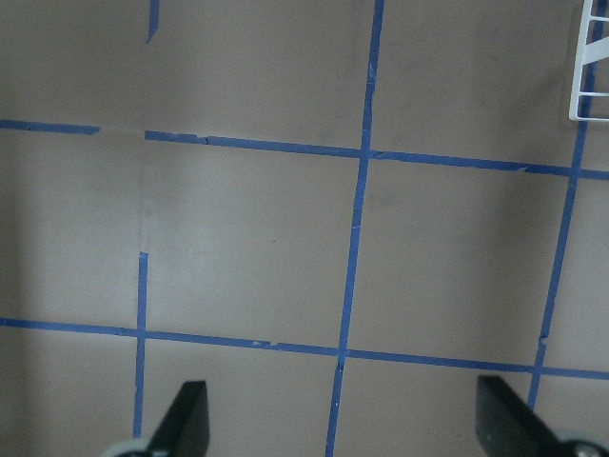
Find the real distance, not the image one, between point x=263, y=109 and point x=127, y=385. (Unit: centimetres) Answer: 37.6 cm
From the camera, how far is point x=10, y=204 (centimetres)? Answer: 52.0 cm
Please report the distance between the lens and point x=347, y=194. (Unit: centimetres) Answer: 50.8 cm
